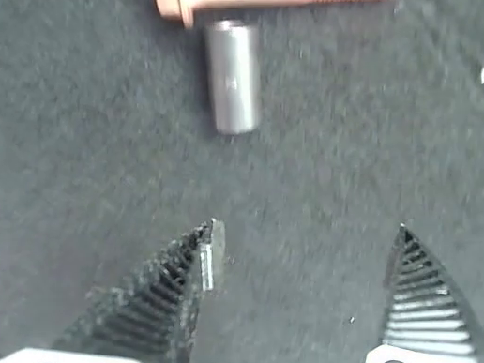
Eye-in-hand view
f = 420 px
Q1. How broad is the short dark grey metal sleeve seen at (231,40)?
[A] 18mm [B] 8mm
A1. [A] 18mm

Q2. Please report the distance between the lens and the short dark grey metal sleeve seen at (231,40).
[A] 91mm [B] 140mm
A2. [B] 140mm

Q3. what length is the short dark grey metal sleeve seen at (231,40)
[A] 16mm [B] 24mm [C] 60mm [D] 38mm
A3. [D] 38mm

